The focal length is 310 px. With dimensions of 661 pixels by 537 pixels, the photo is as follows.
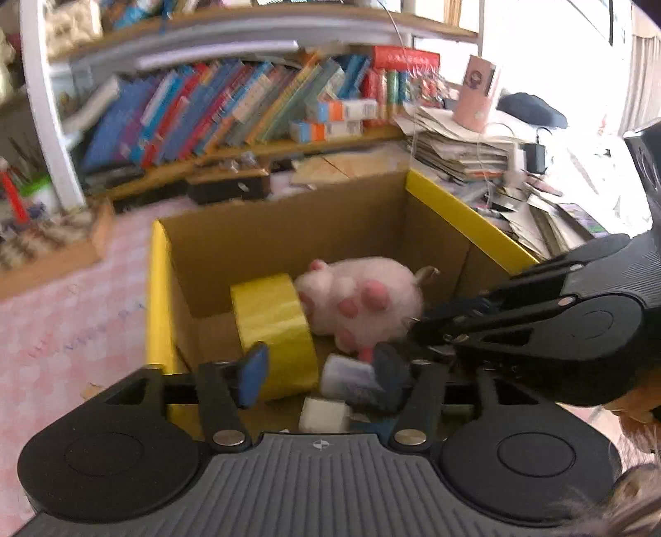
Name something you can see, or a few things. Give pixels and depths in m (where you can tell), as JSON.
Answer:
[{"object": "white charger", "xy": [324, 415]}, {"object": "pink plush pig", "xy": [364, 298], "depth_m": 0.215}, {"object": "yellow tape roll", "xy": [273, 326], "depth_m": 0.186}, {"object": "cardboard box", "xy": [289, 231], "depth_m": 0.265}]

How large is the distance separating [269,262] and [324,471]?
23.4 cm

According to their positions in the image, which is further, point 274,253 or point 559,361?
point 274,253

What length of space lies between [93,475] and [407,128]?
0.636 m

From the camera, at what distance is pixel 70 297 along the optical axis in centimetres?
31.2

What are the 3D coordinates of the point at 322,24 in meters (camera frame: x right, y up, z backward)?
(0.006, 0.535, -0.499)

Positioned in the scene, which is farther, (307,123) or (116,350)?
(307,123)

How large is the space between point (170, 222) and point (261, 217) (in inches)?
2.94

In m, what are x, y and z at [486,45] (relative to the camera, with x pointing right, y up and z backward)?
(0.412, 0.564, -0.516)

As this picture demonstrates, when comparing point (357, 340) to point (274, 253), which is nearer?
point (357, 340)

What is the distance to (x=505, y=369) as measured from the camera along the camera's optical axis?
3.69 inches

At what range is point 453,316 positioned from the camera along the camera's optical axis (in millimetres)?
159

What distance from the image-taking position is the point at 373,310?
0.704 feet

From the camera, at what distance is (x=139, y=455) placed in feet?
0.158

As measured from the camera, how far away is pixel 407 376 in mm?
93

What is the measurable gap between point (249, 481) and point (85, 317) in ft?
1.178

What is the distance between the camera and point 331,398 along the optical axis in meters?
0.213

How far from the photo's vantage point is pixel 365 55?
57.5cm
